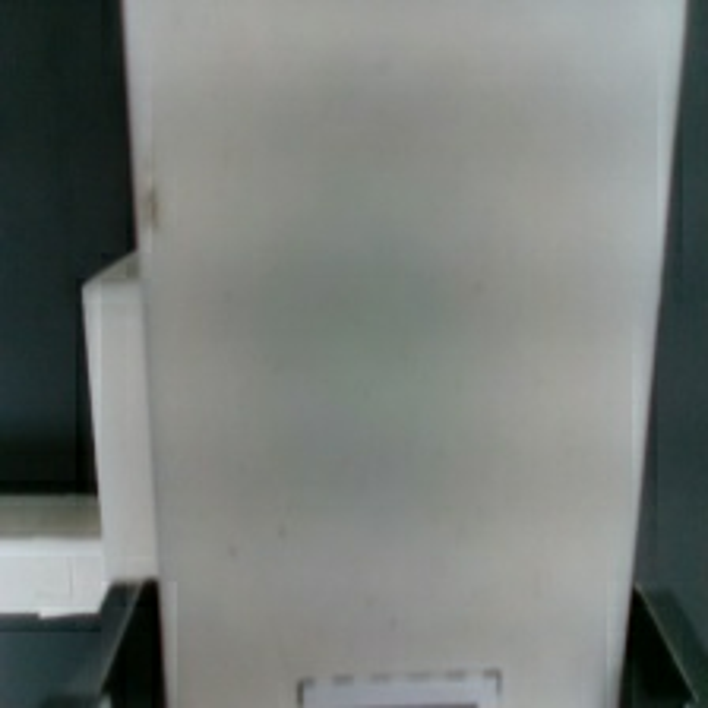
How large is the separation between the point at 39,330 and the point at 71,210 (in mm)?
37

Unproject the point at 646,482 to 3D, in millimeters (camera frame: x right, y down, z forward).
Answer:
(156, 41, 271)

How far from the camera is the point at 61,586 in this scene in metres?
0.225

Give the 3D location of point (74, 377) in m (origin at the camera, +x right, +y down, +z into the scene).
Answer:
(-0.139, 0.008, 0.245)

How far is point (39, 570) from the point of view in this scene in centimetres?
22.3

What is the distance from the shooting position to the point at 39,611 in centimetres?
22.5

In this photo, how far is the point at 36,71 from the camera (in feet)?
0.749

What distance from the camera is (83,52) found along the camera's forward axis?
0.229 metres

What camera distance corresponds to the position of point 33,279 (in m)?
0.239

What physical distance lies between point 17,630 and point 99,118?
6.01 inches

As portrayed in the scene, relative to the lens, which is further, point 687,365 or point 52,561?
point 687,365

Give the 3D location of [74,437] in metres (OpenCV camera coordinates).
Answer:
(-0.141, 0.025, 0.249)

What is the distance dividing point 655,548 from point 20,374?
33.5cm

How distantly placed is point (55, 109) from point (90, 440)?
0.090m

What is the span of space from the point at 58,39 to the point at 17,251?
60 millimetres

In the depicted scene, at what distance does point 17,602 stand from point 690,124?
1.124 feet

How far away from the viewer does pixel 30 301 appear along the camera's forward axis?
0.240m

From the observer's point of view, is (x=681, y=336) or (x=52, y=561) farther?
(x=681, y=336)

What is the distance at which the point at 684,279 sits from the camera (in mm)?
258

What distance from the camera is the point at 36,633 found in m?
0.256
